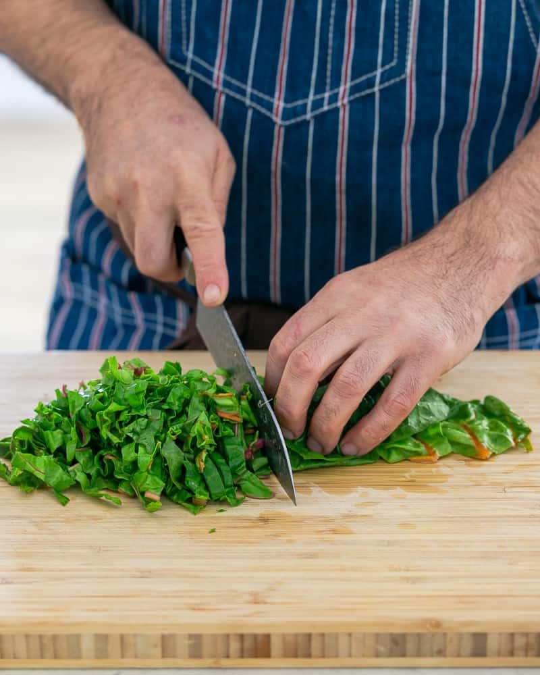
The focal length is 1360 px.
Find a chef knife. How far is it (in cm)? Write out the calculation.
Position in the image: (239, 371)
Opposite edges: (176, 227), (295, 503)
Size in pixels = sqrt((295 - 176)**2 + (503 - 227)**2) = 301 px
Physical size ~ 17.0 cm
Depth = focal length * physical size / size in pixels = 1360 * 17.0 / 301 = 76.8 cm
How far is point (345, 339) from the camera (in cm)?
71.7
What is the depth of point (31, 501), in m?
0.709
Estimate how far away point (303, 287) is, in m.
0.899
